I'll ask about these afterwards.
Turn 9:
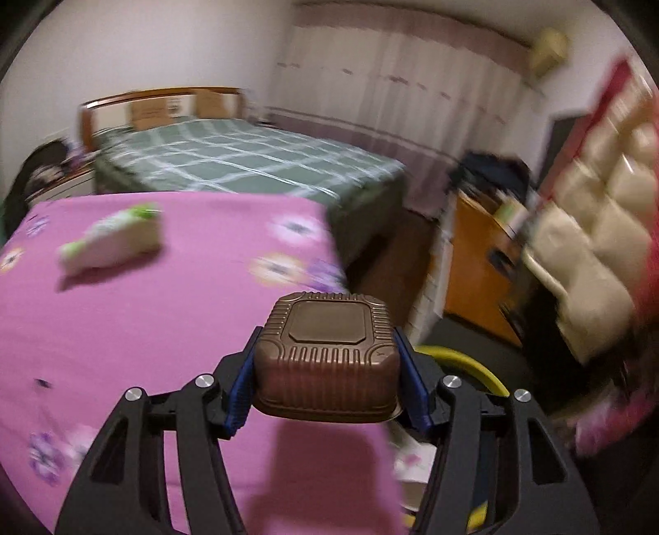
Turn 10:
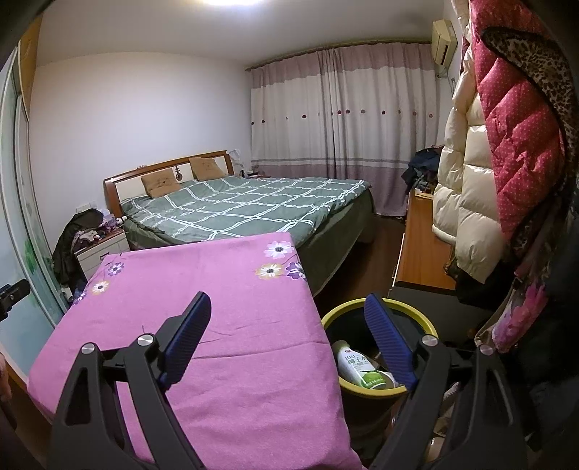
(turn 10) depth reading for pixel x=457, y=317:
22.1 in
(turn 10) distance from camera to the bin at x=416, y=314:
14.4 in
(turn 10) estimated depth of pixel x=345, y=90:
98.5 in
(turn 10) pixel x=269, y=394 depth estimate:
8.6 in
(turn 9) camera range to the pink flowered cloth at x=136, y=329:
6.9 in
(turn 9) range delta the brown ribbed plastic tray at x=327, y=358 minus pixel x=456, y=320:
-18.6 in
